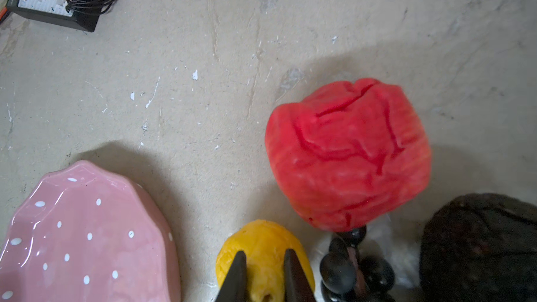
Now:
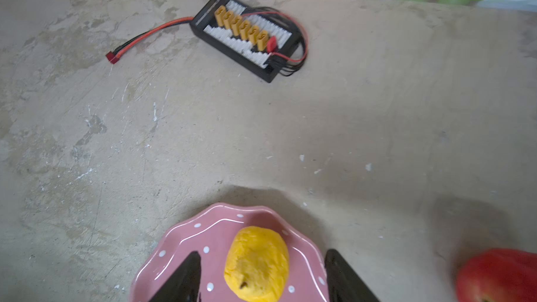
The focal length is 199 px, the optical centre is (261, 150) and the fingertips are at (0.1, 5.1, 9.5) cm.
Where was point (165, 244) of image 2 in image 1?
[13, 232]
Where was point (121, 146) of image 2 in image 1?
out of view
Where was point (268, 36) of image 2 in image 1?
out of view
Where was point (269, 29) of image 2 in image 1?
out of view
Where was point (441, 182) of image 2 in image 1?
[273, 55]
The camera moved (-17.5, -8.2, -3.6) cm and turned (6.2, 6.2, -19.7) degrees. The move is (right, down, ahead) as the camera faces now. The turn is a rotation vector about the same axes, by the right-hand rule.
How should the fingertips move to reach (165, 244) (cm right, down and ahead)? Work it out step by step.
In image 1: (13, 232)
Lens distortion: small
Corrected for the turn = (13, 232) rotated by (-6.2, -6.2, 19.7) degrees = (-82, 161)
Parallax in x = -82 - 165 = -247 px
Pixels from centre = -82 - 261 = -343 px
Depth = (focal length * move right - pixels from centre * move ahead) / parallax = (199 * (-17.5) - (-343) * (-3.6)) / (-247) = (-3482.5 - 1234.8) / (-247) = -4717.3 / (-247) = 19.1 cm
Right of the camera ≈ -9.3 cm
Down from the camera ≈ 8.5 cm
From the fingertips = (right, down, depth) - fingertips = (-9.3, 8.5, 19.1) - (0.1, 5.1, 9.5) = (-9.4, 3.4, 9.6) cm
Would the fingertips close on that exact spot? no
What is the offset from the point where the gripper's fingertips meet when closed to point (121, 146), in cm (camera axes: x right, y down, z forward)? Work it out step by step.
In image 1: out of view, so can't triangulate
Estimated depth ≈ 25.2 cm
Right of the camera = (x - centre x) * depth / focal length = (121 - 261) * 25.2 / 199 = -17.7 cm
Down from the camera = (y - centre y) * depth / focal length = (146 - 150) * 25.2 / 199 = -0.5 cm
From the fingertips = (right, down, depth) - fingertips = (-17.7, -0.5, 25.2) - (0.1, 5.1, 9.5) = (-17.8, -5.6, 15.7) cm
Would the fingertips close on that exact spot? no
